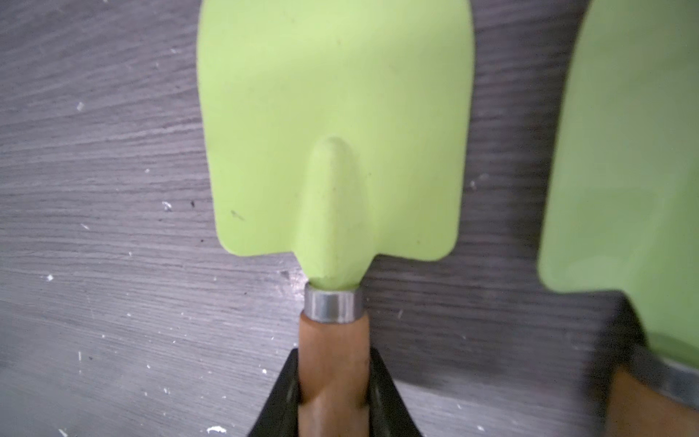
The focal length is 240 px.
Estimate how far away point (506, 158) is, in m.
0.063
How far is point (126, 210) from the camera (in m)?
0.111
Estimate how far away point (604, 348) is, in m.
0.069
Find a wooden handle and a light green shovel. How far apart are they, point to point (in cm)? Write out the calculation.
Wooden handle: at (333, 345), depth ≈ 7.1 cm
Light green shovel: at (336, 85), depth ≈ 6.7 cm
Gap in the image plane ≈ 6.8 cm
Depth gap = 7.1 − 6.7 = 0.4 cm
Total distance = √(gap in the image plane² + depth gap²) = √(6.8² + 0.4²) = 6.8 cm
